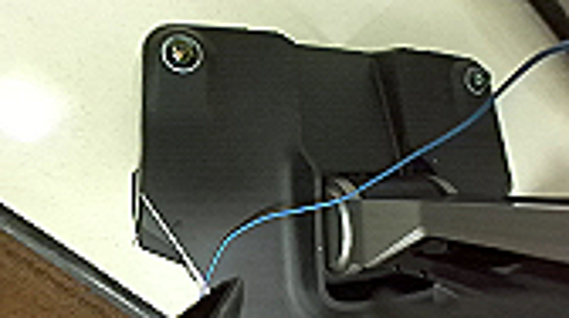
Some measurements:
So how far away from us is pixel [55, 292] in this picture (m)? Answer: 0.595
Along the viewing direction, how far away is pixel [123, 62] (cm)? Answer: 67.2
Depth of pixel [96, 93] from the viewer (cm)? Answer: 65.3
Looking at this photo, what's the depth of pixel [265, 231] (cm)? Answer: 40.7
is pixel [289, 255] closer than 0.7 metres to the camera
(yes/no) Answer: Yes.
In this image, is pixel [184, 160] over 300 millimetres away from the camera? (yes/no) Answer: Yes.
